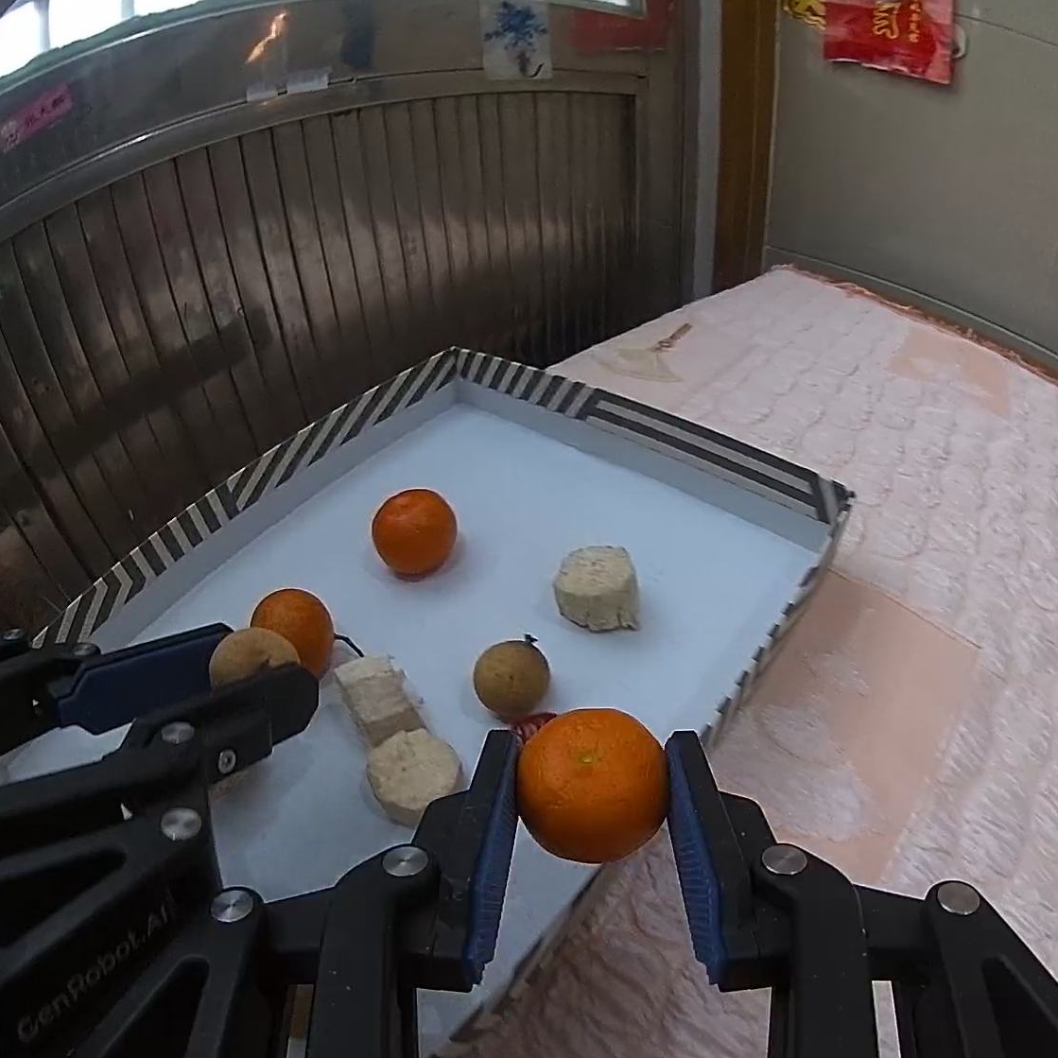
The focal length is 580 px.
Input: Rebuilding this photo as paper cutout layers, should the brown fruit at (511, 675) be placed behind the orange at (595, 795)?
Output: yes
Input: Of the orange at (595, 795) and the brown fruit at (511, 675), is the orange at (595, 795) the one that isn't nearer the camera?
Output: no
